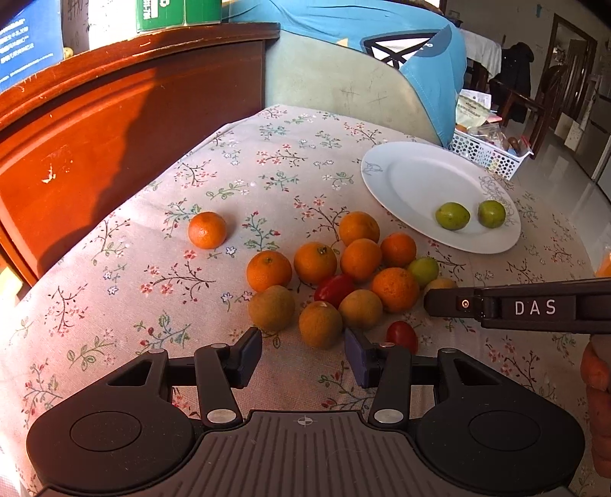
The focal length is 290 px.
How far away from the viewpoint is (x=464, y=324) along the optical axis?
0.622 feet

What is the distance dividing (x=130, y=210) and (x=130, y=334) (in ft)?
0.48

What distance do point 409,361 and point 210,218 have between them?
18.1 centimetres

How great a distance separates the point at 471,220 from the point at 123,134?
383 millimetres

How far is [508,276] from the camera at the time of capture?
0.23m

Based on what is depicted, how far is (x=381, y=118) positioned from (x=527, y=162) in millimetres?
1765

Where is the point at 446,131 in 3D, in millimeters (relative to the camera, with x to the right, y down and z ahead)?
(220, -208, 374)

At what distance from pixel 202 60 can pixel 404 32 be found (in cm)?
28.0

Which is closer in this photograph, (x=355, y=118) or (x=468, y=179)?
(x=468, y=179)

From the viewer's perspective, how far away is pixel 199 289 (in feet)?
0.65

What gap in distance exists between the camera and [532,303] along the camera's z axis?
0.292ft

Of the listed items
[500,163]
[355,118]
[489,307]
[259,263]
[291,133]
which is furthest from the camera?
[500,163]

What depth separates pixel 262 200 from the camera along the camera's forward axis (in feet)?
0.89

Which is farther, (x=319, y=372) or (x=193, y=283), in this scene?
(x=193, y=283)

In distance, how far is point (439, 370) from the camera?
8.5 cm

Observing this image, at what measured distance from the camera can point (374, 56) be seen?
12.95 inches

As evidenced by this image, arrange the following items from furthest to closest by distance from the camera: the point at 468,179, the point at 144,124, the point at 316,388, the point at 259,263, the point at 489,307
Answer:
the point at 468,179, the point at 144,124, the point at 259,263, the point at 316,388, the point at 489,307

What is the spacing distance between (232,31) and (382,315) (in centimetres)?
37.4

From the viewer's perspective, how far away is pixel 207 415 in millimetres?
61

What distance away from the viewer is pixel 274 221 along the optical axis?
0.25 metres

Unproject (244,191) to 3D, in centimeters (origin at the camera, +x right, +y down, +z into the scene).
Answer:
(-6.4, -7.5, 28.2)

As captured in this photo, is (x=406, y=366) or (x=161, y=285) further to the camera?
(x=161, y=285)

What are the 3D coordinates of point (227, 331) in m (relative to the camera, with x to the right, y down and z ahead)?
(-0.051, 0.043, 0.177)
